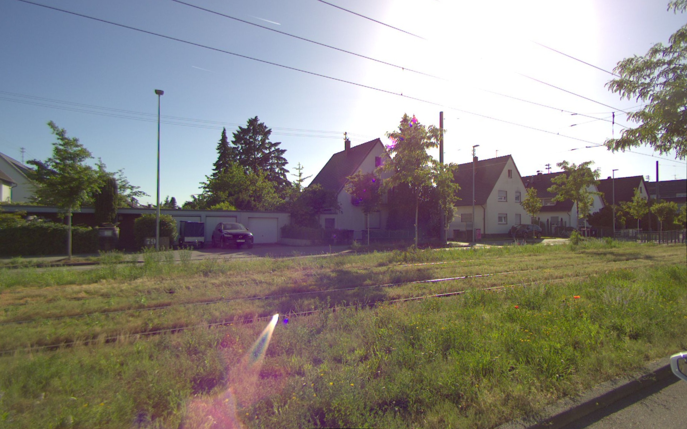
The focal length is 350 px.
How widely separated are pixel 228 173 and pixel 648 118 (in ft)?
128

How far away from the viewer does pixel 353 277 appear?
27.8ft

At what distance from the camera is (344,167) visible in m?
33.9

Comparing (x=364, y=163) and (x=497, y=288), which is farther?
(x=364, y=163)

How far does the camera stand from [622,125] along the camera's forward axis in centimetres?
862

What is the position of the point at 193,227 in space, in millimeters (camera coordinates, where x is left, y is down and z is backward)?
(9665, 648, -22246)

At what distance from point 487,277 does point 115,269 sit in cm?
932

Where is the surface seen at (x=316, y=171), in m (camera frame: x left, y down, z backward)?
(3.40, -4.98, -39.98)

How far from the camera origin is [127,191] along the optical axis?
33.1m

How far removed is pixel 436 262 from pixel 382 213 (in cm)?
2256

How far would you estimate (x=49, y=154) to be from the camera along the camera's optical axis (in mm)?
14321

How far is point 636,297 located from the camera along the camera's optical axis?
5.57 metres

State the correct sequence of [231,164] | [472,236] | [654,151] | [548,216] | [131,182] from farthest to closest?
1. [548,216]
2. [231,164]
3. [131,182]
4. [472,236]
5. [654,151]

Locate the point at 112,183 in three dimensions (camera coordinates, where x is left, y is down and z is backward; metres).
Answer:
(14.93, -2.05, -22.52)

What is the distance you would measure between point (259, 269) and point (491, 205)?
3791 centimetres

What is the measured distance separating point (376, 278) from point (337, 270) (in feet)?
5.51

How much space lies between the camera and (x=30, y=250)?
16910 millimetres

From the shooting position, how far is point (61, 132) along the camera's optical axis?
14956mm

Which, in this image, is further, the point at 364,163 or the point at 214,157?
the point at 214,157

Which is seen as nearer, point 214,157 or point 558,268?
point 558,268

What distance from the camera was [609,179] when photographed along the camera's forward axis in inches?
2584

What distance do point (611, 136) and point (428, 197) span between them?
898 inches

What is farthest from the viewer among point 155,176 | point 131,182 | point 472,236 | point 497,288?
point 131,182
